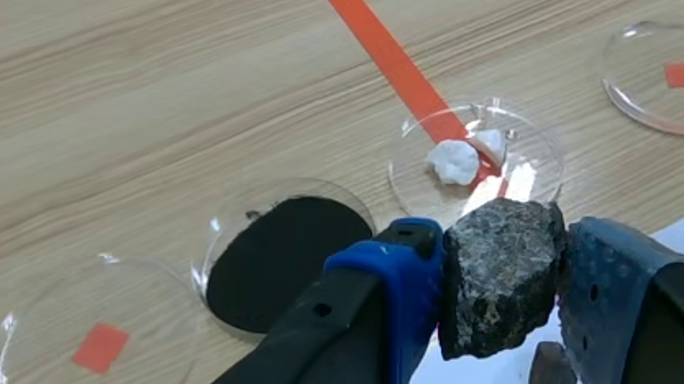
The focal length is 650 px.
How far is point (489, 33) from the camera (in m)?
0.391
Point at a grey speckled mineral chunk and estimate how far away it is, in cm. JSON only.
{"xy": [507, 246], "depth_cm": 13.9}
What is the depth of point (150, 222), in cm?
31.8
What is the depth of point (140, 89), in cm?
37.1
